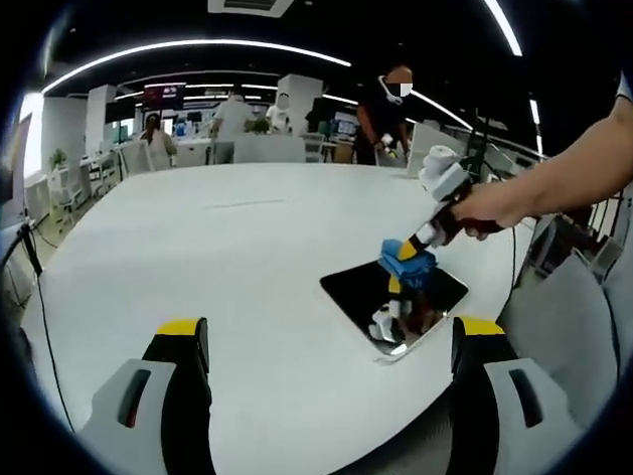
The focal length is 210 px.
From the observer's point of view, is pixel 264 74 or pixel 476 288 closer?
pixel 476 288

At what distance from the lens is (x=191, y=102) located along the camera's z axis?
15.574 ft

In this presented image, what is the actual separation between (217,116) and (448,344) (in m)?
2.88

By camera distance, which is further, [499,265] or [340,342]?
[499,265]

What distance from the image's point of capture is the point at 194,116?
500.7cm

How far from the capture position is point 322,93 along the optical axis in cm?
538.8

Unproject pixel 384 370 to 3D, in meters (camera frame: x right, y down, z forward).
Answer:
(0.074, 0.150, 0.195)

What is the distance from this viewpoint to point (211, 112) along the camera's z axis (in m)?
5.16

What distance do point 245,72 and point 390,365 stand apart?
6968 millimetres

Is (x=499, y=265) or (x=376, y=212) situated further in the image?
(x=376, y=212)

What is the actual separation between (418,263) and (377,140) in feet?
5.37

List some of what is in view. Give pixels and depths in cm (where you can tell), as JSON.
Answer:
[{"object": "dark rectangular mirror", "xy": [370, 295]}, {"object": "big white table", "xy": [217, 257], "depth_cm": 35.4}, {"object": "blue cloth", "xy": [415, 266], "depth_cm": 32.5}]

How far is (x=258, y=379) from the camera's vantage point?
17.6 cm

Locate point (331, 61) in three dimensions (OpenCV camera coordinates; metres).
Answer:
(0.330, -4.603, 4.189)

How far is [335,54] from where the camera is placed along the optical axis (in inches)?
148.48

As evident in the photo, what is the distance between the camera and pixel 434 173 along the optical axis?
0.26 m

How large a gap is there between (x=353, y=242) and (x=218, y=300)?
29.6 centimetres

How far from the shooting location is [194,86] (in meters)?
4.48
